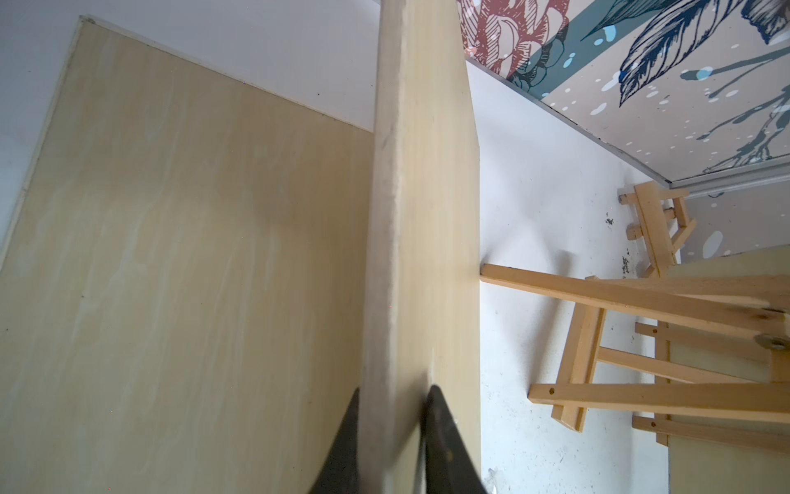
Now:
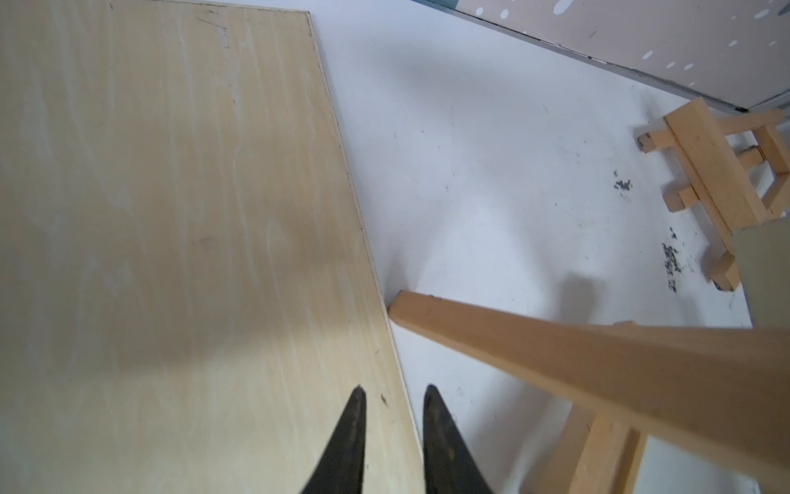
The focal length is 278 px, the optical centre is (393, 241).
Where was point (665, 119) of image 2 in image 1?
[635, 187]
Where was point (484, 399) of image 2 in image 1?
[548, 317]
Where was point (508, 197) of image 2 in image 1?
[563, 221]
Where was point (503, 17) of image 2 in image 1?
[563, 110]
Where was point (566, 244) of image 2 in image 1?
[583, 249]
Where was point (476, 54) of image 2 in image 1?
[554, 136]
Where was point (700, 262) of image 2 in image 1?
[637, 269]
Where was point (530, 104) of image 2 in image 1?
[574, 169]
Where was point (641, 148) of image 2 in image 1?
[620, 202]
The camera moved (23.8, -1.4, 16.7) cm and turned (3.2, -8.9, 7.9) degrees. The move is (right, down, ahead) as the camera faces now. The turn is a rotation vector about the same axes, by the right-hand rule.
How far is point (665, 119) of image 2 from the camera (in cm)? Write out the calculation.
Match in image 1: (635, 187)
Lens distortion: small
Corrected for the turn = (635, 187) rotated by (-3.2, 8.9, -7.9) degrees = (708, 154)
Parallax in x = 708 − 665 = 43 px
Pixels from centre = 708 − 393 = 315 px
Depth = (focal length × move right − pixels from centre × move ahead) / parallax = (278 × 23.8 − 315 × 16.7) / 43 = (6616.4 − 5260.5) / 43 = 1355.9 / 43 = 31.5 cm
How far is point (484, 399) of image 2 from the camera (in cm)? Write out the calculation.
Match in image 1: (548, 317)
Lens distortion: small, but non-square pixels can throw off triangulation
Depth ≈ 19.3 cm
